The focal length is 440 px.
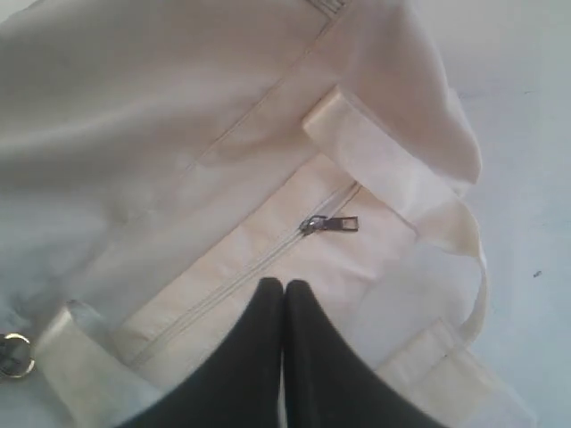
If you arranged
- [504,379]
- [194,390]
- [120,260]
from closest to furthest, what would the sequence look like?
[194,390]
[504,379]
[120,260]

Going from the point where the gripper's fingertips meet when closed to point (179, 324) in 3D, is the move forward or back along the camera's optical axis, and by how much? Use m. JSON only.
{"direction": "forward", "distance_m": 0.189}

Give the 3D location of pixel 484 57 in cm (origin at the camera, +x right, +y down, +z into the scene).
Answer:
(20.0, -13.9, 44.5)

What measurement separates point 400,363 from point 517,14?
384mm

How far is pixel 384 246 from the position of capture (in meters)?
0.32

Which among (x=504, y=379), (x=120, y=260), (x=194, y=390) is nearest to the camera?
(x=194, y=390)

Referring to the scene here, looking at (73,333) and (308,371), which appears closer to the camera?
(308,371)

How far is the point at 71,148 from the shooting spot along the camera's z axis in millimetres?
313

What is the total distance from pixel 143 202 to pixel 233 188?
7.1cm

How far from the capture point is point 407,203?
0.32 m

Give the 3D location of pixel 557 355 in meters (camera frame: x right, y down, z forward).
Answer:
(0.178, 0.104, 0.289)

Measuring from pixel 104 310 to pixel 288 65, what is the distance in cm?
22.5

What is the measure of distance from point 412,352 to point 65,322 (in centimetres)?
24.2

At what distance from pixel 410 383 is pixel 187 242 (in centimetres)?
18.7

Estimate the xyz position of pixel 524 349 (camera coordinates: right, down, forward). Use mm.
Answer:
(158, 102, 293)

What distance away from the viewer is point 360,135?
0.32 metres

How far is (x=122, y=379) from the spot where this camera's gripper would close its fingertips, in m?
0.21

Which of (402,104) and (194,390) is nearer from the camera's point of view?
(194,390)

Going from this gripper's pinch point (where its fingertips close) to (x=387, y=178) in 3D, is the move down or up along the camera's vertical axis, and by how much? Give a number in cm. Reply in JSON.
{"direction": "up", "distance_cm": 4.4}

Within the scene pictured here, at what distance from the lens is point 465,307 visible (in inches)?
12.45

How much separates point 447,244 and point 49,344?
293 millimetres

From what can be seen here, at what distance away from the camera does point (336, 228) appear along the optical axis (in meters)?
0.32

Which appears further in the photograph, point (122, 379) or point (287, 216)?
point (287, 216)

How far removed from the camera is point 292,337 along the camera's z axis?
0.09 m

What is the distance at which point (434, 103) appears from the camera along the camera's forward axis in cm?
32.2

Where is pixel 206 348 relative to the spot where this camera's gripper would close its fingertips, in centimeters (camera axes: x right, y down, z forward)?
(-5.2, 7.0, 17.5)

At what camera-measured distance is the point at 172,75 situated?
0.32 m
